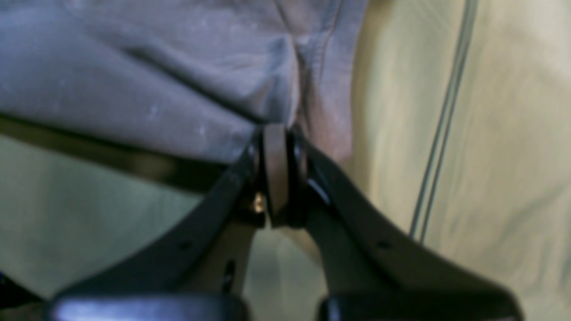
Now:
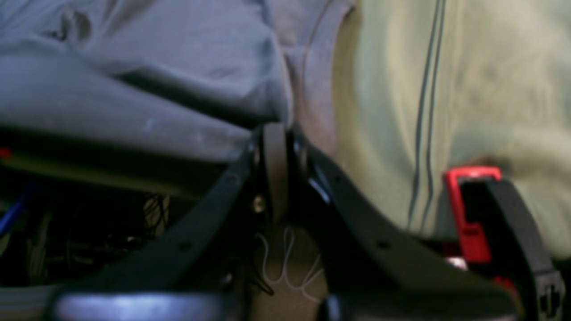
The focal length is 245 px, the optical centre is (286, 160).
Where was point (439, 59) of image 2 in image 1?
[432, 201]
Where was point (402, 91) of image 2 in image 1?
hidden
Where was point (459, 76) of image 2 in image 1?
[451, 228]
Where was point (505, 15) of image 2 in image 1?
[518, 146]
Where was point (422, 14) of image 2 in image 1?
[420, 134]
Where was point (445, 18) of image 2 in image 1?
[447, 144]
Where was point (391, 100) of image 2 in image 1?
hidden
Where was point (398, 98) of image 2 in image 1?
hidden
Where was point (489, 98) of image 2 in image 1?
[479, 260]
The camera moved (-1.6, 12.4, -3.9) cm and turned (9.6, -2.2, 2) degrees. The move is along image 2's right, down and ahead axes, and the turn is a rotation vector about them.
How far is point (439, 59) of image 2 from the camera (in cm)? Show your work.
In image 1: (432, 201)
Lens distortion: small
With the camera's turn undone = (432, 201) rotated by (-9.6, 2.2, -2) degrees = (454, 241)
Shift in y = 241 - 59 = 182 px
Pixels from centre = 241 - 160 = 81 px
Depth = (focal length * move down - pixels from centre * move ahead) / shift = (245 * 12.4 - 81 * (-3.9)) / 182 = (3038 - (-315.9)) / 182 = 3353.9 / 182 = 18.4 cm
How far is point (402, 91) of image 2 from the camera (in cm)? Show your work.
In image 1: hidden, so can't triangulate
Estimated depth ~ 18.0 cm
